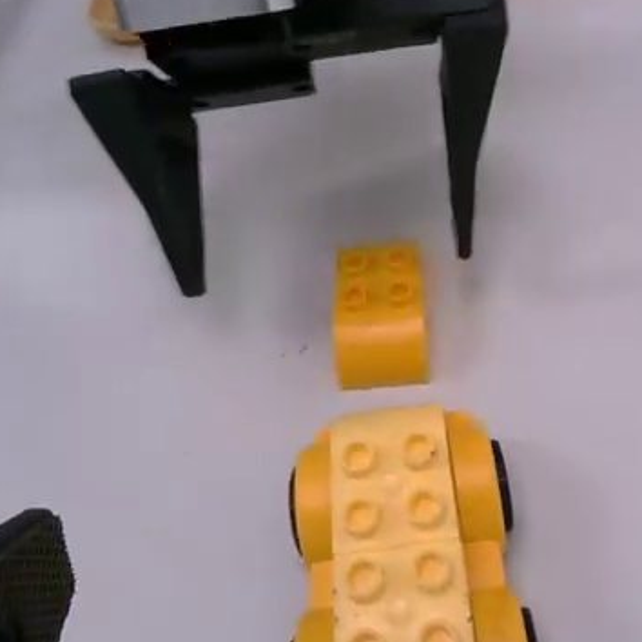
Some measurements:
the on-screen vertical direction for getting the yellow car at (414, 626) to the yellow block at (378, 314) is up
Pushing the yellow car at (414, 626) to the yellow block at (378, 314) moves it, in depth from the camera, farther
